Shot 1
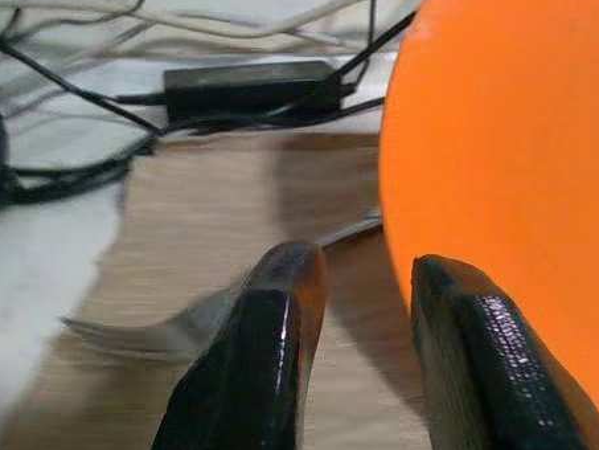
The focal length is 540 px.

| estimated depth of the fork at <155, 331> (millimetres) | 204 |
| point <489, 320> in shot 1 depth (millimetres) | 70 |
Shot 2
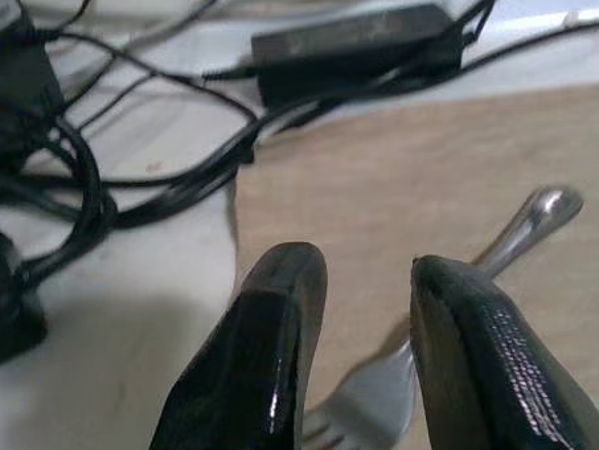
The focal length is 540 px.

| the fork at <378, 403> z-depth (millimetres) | 178 |
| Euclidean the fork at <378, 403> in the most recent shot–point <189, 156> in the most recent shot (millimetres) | 193 |
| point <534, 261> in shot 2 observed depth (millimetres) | 213 |
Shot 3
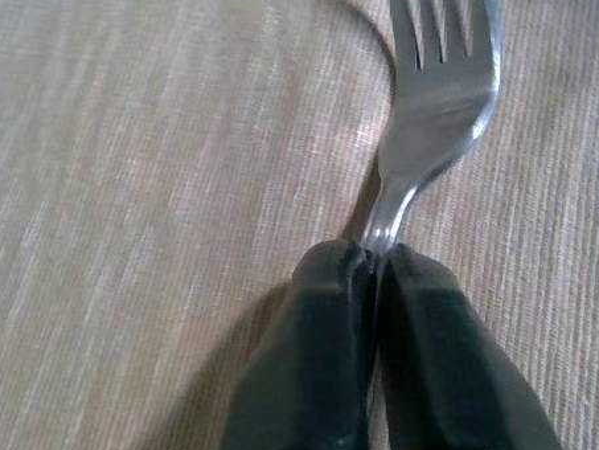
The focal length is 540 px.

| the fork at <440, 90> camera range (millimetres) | 124 |
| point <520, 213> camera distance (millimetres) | 111 |
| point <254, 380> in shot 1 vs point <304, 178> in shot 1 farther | point <304, 178> in shot 1 |
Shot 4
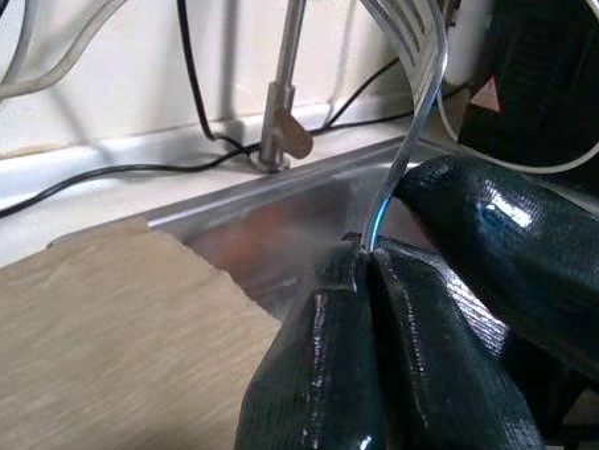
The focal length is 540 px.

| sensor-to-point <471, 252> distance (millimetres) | 87 |
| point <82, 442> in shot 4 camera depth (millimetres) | 257 |
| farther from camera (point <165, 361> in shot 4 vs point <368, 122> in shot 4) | point <368, 122> in shot 4 |
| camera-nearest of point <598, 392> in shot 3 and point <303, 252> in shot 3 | point <598, 392> in shot 3 |
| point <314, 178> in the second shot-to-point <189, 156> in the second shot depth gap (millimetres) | 43 |
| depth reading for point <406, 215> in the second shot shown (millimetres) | 247 |
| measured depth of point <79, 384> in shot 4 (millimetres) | 285 |
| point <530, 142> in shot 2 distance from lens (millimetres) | 273 |
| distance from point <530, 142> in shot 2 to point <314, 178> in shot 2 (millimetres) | 114 |
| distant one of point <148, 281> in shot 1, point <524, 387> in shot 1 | point <148, 281> in shot 1 |
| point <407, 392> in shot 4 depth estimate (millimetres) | 62 |
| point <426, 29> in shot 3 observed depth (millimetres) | 129 |
